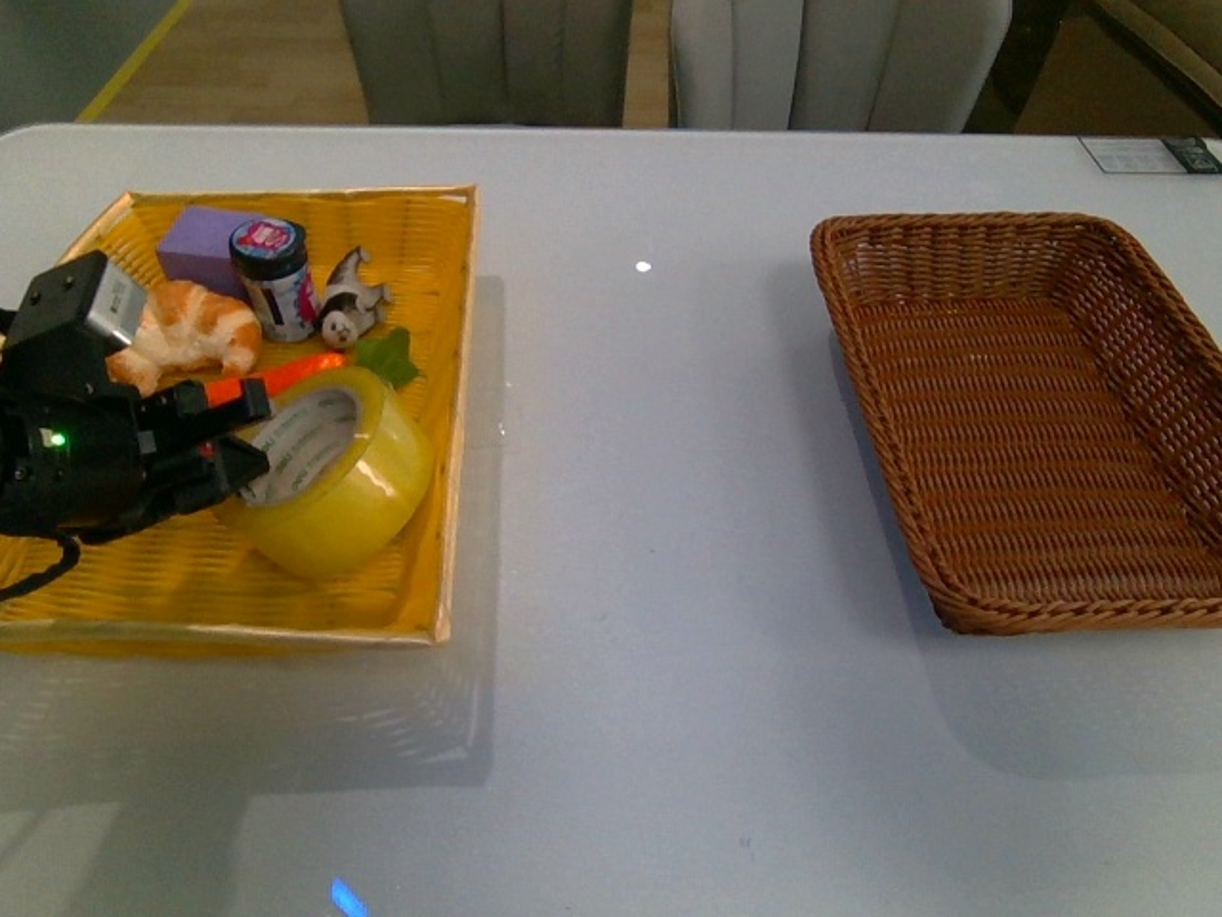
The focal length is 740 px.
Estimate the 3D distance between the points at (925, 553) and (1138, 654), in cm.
12.1
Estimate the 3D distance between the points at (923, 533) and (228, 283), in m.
0.496
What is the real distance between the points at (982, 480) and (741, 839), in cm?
99.4
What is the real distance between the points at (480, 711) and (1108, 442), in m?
0.454
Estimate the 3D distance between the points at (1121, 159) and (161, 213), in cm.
92.3
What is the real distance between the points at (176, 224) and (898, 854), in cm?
64.7
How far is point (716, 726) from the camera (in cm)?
41.0
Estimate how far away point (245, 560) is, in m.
0.433
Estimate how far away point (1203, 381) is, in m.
0.493
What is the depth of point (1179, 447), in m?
0.494
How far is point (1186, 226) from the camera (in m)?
0.725
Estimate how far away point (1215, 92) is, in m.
1.147
